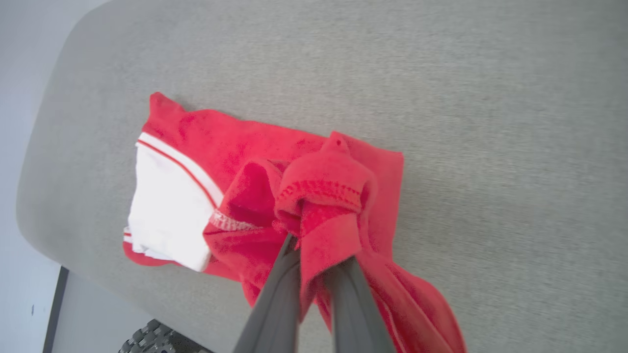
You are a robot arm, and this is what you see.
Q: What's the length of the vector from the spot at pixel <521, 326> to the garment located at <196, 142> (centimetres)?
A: About 32 centimetres, straight-line.
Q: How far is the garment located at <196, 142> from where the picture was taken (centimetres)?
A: Approximately 25 centimetres.
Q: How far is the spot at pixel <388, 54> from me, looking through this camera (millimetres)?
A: It's 222 millimetres away.
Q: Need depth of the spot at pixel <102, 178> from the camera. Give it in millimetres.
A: Around 335 millimetres.
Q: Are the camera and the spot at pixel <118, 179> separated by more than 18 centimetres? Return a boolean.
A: true
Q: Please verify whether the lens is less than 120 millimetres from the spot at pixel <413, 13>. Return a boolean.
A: false
